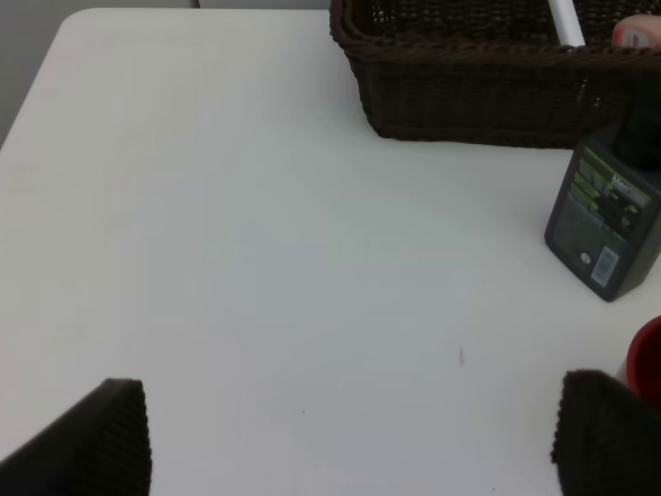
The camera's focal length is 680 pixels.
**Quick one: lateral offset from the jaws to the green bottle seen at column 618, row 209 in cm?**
Right by 15.8 centimeters.

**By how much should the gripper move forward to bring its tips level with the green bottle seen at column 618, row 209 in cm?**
25.6 centimeters.

